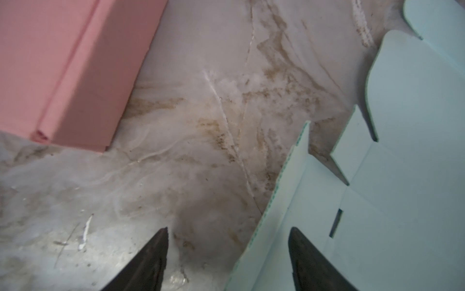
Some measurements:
Operator: how far is the flat light blue box sheet near (402, 176) off the gripper centerline, left or right? [centimeters] Answer in JSON. Count right as positive.
Robot: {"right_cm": 14}
Operator: how far forward must the claw go to be level with the flat light blue box sheet near (402, 176)
[centimeters] Answer in JSON.
Robot: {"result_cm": 4}
